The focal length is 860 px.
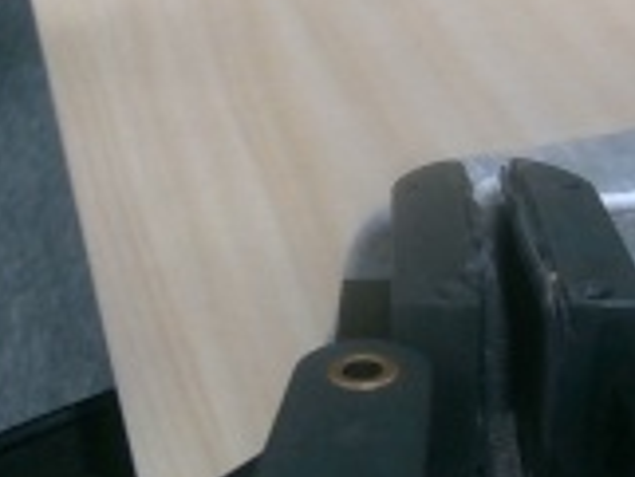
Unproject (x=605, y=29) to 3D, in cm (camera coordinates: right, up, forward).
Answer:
(8.0, 5.8, 22.7)

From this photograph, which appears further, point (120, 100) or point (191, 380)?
point (120, 100)

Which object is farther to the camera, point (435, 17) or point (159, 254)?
point (435, 17)

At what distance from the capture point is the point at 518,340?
0.291 ft

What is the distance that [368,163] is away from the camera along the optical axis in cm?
21.6

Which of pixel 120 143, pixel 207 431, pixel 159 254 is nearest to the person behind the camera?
pixel 207 431

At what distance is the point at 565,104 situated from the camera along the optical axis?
215mm

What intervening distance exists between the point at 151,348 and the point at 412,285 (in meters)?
0.125

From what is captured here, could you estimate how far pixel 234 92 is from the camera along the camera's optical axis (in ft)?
0.785

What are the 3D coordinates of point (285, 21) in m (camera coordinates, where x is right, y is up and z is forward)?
(-0.009, 0.064, 0.252)

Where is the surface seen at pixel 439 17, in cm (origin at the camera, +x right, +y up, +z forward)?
(3.5, 6.4, 24.1)

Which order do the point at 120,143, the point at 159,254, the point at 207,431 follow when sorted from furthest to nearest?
the point at 120,143 → the point at 159,254 → the point at 207,431

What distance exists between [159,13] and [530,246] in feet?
0.666

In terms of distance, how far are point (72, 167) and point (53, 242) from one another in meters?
0.741

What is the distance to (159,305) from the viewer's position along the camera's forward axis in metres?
0.204

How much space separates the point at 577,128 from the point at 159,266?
0.355 ft

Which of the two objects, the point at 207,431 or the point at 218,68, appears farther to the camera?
the point at 218,68

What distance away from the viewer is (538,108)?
21.6 cm

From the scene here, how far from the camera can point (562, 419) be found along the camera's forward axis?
3.07 inches

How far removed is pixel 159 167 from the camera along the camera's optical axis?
0.229m

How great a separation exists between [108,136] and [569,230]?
0.174 metres

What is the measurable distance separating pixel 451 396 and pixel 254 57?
181 mm

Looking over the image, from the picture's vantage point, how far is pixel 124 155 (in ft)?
0.767
